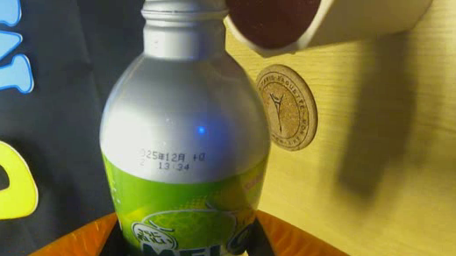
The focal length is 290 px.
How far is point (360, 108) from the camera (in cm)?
21.7
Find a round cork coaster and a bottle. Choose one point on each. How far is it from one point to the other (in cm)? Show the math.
Round cork coaster: at (281, 88), depth ~ 30.6 cm
Bottle: at (184, 127), depth ~ 8.4 cm
Offset across the image ~ 10.9 cm
Depth offset = 30.6 - 8.4 = 22.2 cm
Distance = sqrt(offset across the image**2 + depth offset**2) = sqrt(10.9**2 + 22.2**2) = 24.7 cm
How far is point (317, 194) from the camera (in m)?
0.295
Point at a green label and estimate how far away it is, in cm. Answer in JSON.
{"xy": [184, 219], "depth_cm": 9.4}
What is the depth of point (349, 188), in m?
0.247
